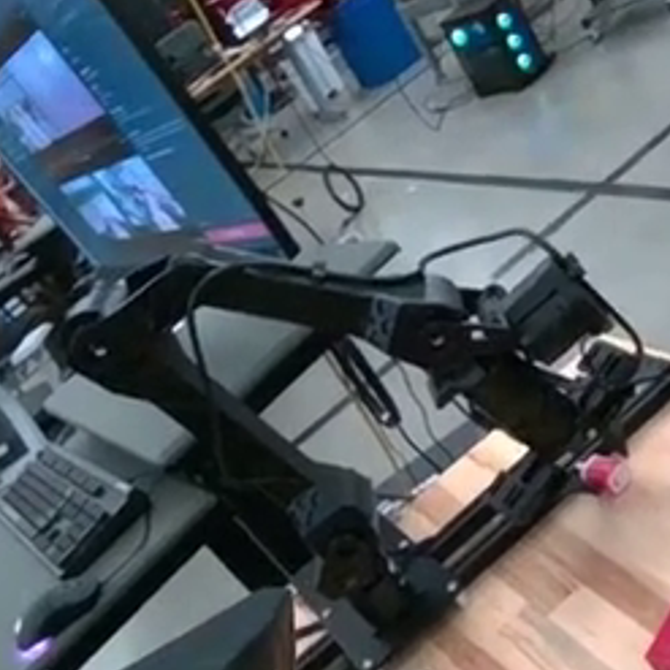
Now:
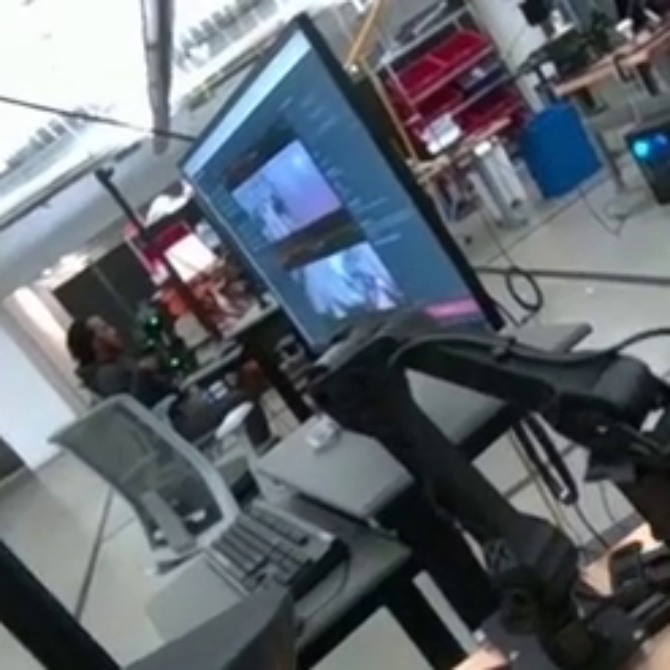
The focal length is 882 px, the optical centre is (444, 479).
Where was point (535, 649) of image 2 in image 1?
[347, 607]
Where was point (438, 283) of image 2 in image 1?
[222, 204]
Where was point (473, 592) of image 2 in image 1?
[285, 542]
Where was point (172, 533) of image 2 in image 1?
out of view
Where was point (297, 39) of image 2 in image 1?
out of view
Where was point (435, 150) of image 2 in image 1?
[241, 34]
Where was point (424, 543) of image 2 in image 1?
[230, 490]
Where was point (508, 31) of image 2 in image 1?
out of view
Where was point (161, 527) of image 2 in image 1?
out of view
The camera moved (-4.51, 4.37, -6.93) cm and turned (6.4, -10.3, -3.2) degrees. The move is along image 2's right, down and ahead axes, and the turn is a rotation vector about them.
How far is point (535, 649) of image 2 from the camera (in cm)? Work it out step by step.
Match in image 1: (347, 607)
Lens distortion: small
Corrected for the turn = (347, 607) rotated by (-6.4, 10.3, 3.2) degrees = (496, 708)
Disparity in y = 708 - 649 = 59 px
Pixels from centre = 708 - 479 = 229 px
Depth = (focal length * move down - pixels from centre * move ahead) / disparity = (882 * 4.37 - 229 * (-6.93)) / 59 = (3854.34 - (-1586.97)) / 59 = 5441.31 / 59 = 92.2 cm
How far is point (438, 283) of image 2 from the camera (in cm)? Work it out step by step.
Match in image 1: (222, 204)
Lens distortion: small
Corrected for the turn = (222, 204) rotated by (-6.4, 10.3, 3.2) degrees = (401, 308)
Disparity in x = 401 - 438 = -37 px
Pixels from centre = 401 - 444 = -43 px
Depth = (focal length * move right - pixels from centre * move ahead) / disparity = (882 * (-4.51) - (-43) * (-6.93)) / (-37) = (-3977.82 - 297.99) / (-37) = -4275.81 / (-37) = 115.6 cm
